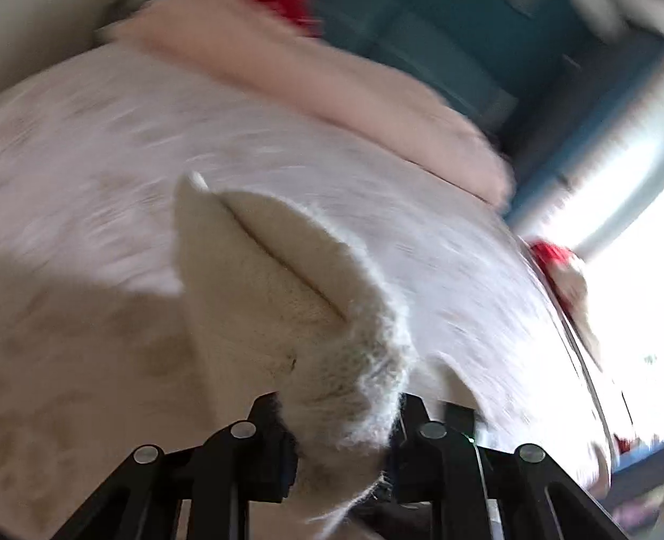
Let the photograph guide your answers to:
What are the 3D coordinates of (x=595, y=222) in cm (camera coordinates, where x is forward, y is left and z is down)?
(190.4, -200.1, -39.1)

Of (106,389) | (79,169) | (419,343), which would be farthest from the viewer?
(419,343)

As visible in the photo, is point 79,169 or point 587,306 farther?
point 587,306

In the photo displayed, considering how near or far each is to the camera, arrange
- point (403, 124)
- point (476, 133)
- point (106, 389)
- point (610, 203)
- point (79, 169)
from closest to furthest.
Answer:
point (106, 389)
point (79, 169)
point (403, 124)
point (476, 133)
point (610, 203)

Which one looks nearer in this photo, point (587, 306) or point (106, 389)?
point (106, 389)

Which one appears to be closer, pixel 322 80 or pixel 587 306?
pixel 322 80

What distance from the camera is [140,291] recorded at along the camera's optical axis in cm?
29.0

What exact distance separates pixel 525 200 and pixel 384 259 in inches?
71.59

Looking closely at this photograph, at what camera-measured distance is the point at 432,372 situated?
0.415 m

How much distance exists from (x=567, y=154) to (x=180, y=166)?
2.213 meters

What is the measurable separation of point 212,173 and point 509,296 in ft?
2.796

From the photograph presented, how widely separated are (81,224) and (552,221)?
2.368m

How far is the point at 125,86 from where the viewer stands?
50.2 centimetres

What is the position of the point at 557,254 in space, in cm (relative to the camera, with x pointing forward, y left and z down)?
(187.9, -153.9, -12.4)

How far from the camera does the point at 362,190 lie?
741mm

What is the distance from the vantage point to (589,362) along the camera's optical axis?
1.441 metres

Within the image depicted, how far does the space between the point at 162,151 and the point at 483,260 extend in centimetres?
89.2

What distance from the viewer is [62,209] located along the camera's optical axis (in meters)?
0.280

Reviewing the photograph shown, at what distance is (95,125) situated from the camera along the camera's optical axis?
38.8cm

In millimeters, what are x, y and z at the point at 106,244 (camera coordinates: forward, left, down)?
(295, 243, -30)

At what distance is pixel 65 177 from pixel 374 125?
967 millimetres

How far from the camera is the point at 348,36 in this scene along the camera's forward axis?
4.733 ft

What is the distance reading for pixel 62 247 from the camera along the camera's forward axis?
0.257 meters
